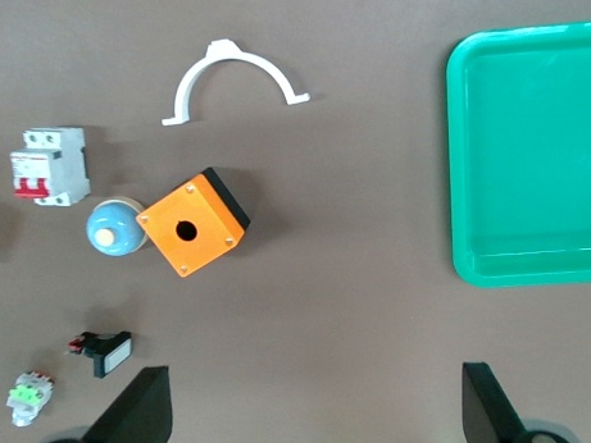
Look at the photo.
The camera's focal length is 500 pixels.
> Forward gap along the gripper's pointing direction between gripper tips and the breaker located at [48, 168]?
Approx. 32cm.
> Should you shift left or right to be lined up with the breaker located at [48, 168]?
My answer: left.
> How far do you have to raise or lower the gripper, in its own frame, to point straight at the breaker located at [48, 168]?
The gripper should go 5cm up.
